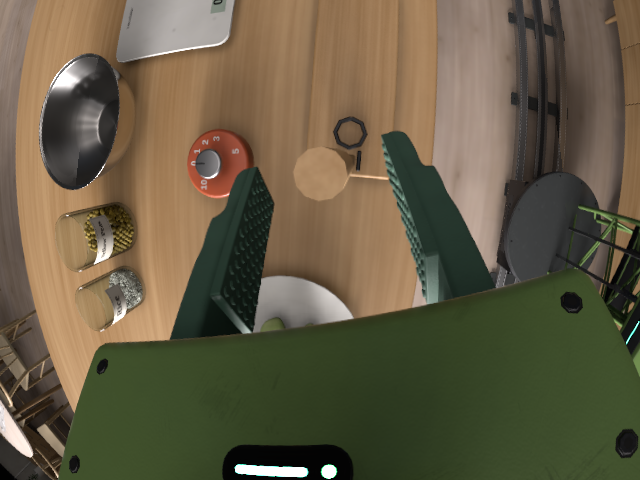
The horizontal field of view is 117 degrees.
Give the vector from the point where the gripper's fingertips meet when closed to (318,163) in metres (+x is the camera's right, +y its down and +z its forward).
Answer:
(-0.002, 0.006, -0.019)

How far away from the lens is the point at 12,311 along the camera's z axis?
1.931 metres

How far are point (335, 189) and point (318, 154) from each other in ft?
0.051

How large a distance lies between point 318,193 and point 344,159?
0.77 inches

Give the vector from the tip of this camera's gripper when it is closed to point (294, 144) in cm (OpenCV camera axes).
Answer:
(-3.6, -9.2, 26.7)

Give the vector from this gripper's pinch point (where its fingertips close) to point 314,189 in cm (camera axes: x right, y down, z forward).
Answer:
(-0.4, 1.6, -1.6)

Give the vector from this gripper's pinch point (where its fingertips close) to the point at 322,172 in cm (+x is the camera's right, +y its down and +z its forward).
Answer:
(-0.1, 1.0, -1.8)

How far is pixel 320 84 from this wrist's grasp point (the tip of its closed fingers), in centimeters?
27.9

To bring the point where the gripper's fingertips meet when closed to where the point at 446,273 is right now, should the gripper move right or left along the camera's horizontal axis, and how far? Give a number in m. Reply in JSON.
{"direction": "right", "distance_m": 0.026}

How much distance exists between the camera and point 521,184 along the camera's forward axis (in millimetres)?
1019

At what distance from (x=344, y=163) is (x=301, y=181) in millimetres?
19

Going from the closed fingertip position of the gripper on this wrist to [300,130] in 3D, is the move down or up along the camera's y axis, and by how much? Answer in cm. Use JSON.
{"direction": "up", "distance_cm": 11.1}

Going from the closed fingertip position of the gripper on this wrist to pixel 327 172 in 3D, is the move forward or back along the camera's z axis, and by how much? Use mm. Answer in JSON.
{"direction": "back", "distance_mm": 19}

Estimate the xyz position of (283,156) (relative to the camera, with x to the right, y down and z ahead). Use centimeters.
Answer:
(-5.0, -11.4, 41.5)

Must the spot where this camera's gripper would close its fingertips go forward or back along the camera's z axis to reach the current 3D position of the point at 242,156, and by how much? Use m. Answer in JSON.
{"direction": "forward", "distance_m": 0.252}

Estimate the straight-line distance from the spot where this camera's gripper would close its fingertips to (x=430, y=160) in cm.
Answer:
29.7

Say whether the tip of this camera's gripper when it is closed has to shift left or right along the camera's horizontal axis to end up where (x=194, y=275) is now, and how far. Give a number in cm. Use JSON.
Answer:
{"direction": "left", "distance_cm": 4.0}

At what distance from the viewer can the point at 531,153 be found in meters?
1.150

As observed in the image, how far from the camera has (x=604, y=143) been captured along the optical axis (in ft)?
3.487

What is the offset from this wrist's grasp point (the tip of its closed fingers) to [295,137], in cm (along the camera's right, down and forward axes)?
(-3.5, -10.2, 26.5)
